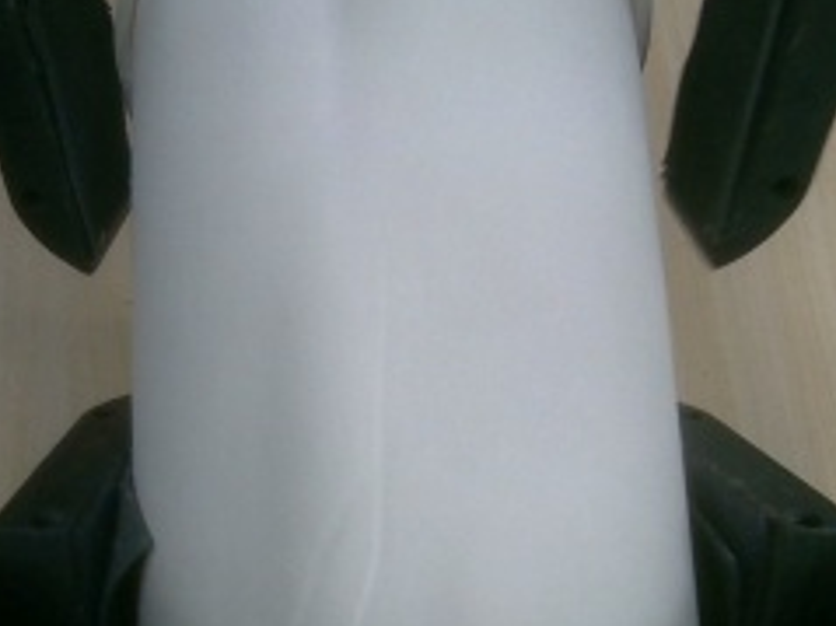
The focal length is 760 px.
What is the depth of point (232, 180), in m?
0.071
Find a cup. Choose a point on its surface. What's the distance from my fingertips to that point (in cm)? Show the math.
Where the fingertips would meet: pixel (380, 436), depth ≈ 11.2 cm
Cup: pixel (404, 407), depth ≈ 6.4 cm
Forward = object depth − fingertip depth = 6.4 − 11.2 = -4.8 cm
Right of the fingertips ≈ -0.2 cm
Down from the fingertips ≈ -0.5 cm
Straight-line distance = √(forward² + right² + down²) = √((-4.8)² + (-0.2)² + (-0.5)²) = 4.8 cm
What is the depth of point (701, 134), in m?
0.098
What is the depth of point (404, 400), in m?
0.064
